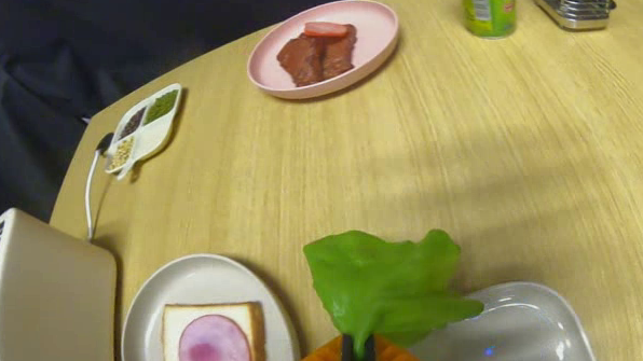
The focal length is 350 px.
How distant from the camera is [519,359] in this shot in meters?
0.174

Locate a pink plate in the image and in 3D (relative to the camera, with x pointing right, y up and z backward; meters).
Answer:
[371,29], at (0.062, 0.234, -0.433)

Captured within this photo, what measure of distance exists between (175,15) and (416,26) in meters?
0.510

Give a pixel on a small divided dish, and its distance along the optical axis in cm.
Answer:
(146, 128), 51.1 cm

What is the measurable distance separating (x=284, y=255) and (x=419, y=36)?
1.102ft

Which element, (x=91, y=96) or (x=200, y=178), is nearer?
(x=200, y=178)

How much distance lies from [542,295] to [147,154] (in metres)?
0.508

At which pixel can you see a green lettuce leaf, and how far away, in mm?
(386, 285), 152 mm

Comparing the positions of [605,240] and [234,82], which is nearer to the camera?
[605,240]

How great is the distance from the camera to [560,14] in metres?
0.297

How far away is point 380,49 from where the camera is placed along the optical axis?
40.2 cm

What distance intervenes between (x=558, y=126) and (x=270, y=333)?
32.1 cm

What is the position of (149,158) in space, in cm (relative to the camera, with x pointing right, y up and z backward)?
(-25.8, 3.9, -48.6)

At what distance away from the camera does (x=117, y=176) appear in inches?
19.83

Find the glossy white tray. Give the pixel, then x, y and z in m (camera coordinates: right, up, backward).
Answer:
[528, 357], at (0.131, -0.131, -0.172)

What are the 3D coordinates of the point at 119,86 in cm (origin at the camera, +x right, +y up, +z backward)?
(-58.7, 31.2, -86.7)

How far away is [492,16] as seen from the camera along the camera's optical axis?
312 millimetres

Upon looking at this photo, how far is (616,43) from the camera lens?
0.905 feet

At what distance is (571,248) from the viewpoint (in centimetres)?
20.9

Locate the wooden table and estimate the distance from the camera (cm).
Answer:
(609, 164), 22.5 cm

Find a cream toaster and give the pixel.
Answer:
[52, 308]

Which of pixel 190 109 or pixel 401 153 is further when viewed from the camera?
pixel 190 109

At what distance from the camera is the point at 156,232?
0.389 meters
